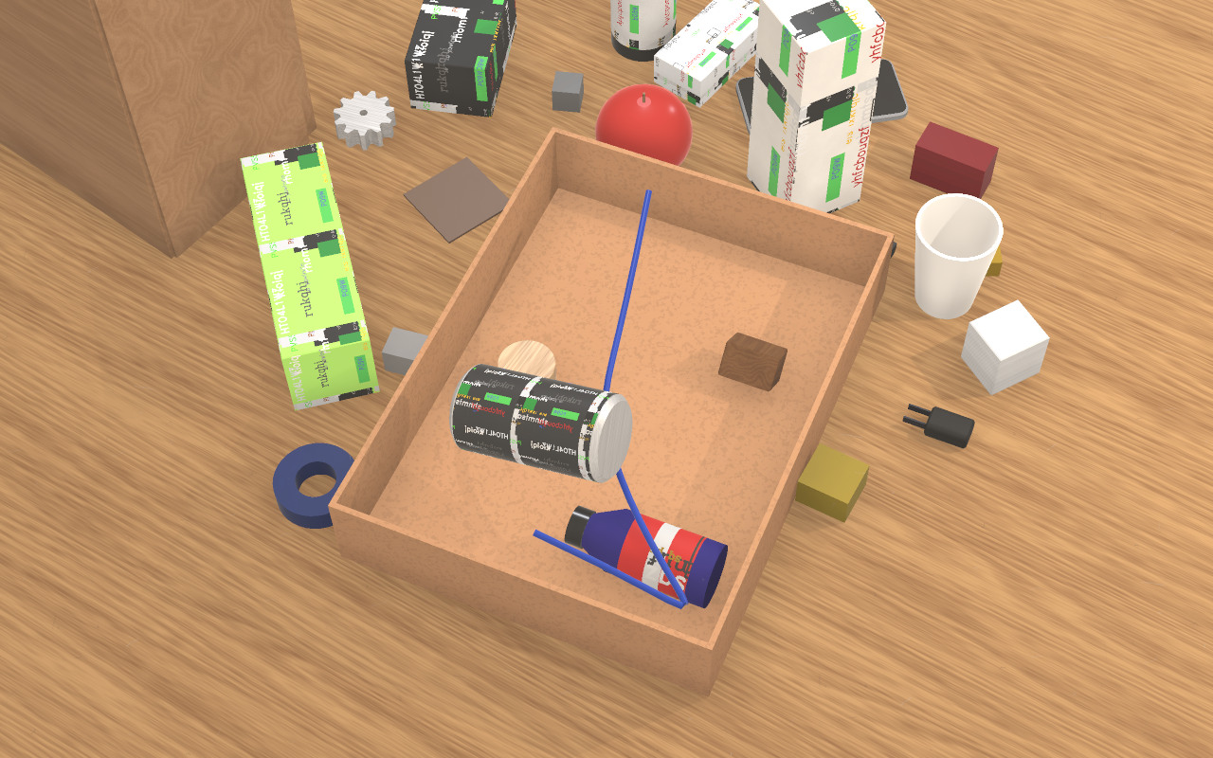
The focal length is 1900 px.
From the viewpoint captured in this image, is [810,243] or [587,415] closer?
[587,415]

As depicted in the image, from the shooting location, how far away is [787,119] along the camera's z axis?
1.526 meters

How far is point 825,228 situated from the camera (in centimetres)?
154.6

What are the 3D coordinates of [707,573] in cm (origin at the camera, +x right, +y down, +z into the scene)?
(7.3, 14.1, 137.9)

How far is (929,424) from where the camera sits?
1.490 m

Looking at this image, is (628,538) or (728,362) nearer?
(628,538)

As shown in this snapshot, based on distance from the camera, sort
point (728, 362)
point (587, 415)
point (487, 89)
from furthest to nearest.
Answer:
point (487, 89), point (728, 362), point (587, 415)

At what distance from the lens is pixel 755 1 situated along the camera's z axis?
1.780 metres

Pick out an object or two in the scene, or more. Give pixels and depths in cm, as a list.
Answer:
- gear [364, 119]: 167.5 cm

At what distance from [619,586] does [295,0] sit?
695 mm

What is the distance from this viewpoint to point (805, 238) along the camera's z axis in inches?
61.64

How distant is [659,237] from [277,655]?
48.3 centimetres

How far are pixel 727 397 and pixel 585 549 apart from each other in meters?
0.190

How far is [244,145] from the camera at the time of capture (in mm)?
1609

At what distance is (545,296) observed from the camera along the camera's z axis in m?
1.583

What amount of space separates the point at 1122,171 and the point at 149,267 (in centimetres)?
84.1

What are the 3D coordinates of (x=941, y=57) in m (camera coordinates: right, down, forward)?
(0.305, -0.293, 1.736)

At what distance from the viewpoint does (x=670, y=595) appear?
140.1cm
